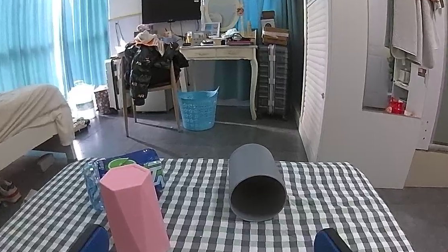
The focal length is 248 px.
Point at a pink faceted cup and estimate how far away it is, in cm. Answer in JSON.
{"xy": [135, 216], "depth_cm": 22.5}
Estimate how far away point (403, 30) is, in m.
0.775
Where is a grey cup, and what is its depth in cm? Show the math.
Location: (255, 186)
Endpoints: (244, 144), (263, 221)
Apparent size = √((263 - 244)² + (221 - 144)²) = 79 px
Physical size ≈ 11.2 cm
Depth = focal length × physical size / apparent size = 248 × 11.2 / 79 = 35.2 cm
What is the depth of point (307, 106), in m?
1.642
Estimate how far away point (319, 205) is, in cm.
32.6
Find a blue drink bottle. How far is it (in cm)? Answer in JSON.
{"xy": [145, 157], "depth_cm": 34.3}
